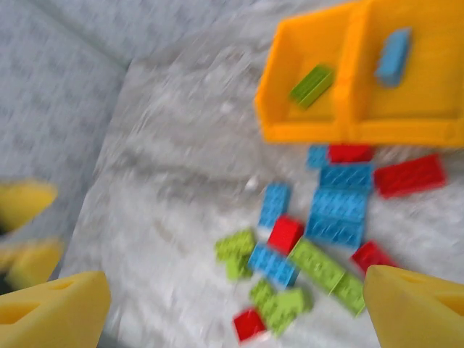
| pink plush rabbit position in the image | Not in view |
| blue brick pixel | x=391, y=56 |
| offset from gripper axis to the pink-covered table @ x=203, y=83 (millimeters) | Not in this picture |
